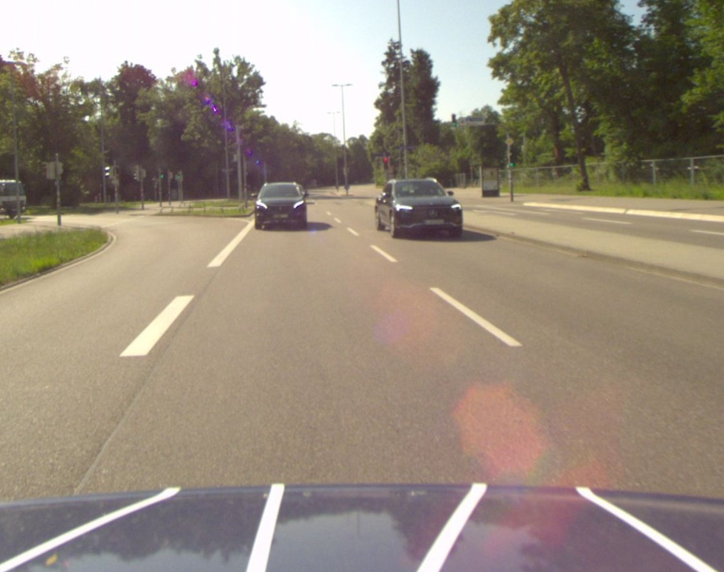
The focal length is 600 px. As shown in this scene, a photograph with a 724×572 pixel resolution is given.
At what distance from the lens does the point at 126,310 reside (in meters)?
8.02

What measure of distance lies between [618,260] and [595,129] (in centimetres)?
4653

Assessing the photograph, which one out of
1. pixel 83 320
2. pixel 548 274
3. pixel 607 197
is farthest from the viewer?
pixel 607 197

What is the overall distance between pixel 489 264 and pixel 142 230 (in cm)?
1626

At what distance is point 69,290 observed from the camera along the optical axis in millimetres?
9892

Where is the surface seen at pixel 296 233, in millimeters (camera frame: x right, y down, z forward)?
(-2302, -1740, 19557)

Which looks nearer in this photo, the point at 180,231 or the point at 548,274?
the point at 548,274

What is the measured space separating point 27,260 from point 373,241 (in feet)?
28.9

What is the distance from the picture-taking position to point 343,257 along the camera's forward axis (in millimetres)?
13274

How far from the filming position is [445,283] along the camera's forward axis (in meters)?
9.84

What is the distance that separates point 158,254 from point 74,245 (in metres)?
3.31

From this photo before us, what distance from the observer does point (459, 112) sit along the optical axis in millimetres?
39728

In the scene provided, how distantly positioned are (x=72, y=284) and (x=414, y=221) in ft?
31.0

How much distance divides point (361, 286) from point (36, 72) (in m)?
51.9

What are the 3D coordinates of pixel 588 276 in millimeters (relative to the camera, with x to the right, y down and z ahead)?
(3548, -235, 10397)

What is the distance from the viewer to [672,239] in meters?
16.5

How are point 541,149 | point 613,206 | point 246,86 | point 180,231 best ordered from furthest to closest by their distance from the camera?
point 246,86 → point 541,149 → point 613,206 → point 180,231

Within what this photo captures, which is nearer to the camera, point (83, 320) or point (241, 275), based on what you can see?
point (83, 320)

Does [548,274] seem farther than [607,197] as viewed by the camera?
No

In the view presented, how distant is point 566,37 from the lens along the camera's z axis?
41.8 metres

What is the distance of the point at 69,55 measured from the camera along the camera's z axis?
48.7 metres

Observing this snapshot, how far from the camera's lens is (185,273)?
1133cm

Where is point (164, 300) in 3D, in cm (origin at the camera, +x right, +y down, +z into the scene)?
(-297, 22, 864)
